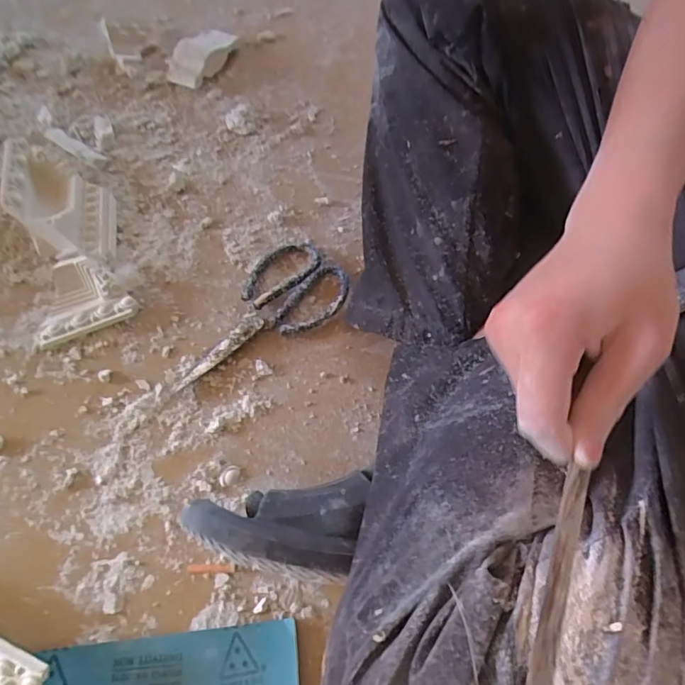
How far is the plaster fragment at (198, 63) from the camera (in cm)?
64.4
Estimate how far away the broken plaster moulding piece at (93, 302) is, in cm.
50.0
